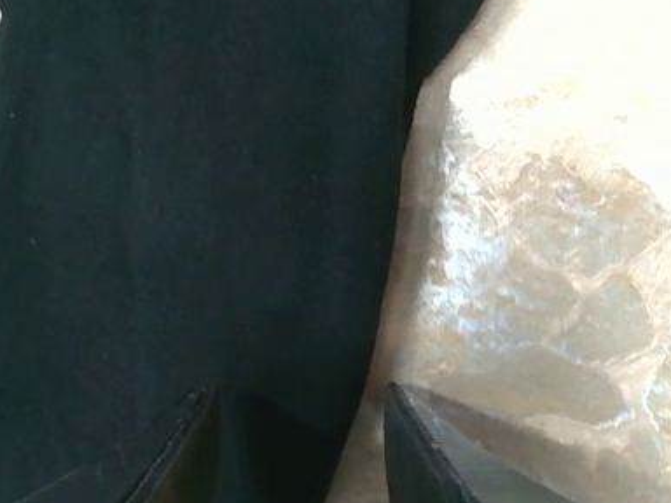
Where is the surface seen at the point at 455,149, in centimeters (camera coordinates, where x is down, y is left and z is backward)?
(-2.0, -2.4, -14.3)

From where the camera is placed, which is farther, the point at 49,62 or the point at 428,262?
the point at 49,62

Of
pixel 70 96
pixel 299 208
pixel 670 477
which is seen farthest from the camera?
pixel 70 96

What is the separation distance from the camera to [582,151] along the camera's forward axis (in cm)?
13.5

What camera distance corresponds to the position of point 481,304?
5.60 inches

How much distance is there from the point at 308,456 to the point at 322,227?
52 mm

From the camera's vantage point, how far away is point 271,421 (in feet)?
0.515

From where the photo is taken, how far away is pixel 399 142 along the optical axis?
0.471 feet

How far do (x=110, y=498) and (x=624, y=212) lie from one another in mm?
104

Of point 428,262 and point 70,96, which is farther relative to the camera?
point 70,96

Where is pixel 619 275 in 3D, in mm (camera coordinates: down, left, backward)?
(5, -54, -133)

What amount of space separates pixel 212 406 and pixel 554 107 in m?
0.088

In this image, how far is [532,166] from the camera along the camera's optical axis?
13.8 centimetres

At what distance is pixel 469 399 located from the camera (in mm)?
144

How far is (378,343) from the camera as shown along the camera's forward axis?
0.490 feet

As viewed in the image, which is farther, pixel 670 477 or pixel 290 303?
pixel 290 303

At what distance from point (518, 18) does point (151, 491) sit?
109mm

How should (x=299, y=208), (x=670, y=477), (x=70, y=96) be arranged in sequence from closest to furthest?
(x=670, y=477) < (x=299, y=208) < (x=70, y=96)

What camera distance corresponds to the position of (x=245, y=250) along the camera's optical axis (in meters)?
0.159

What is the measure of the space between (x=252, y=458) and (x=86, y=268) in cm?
6.5

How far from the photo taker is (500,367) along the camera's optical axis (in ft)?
0.463

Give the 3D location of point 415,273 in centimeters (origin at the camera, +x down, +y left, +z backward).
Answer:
(0.5, -1.7, -14.6)

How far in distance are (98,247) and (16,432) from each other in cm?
6.2
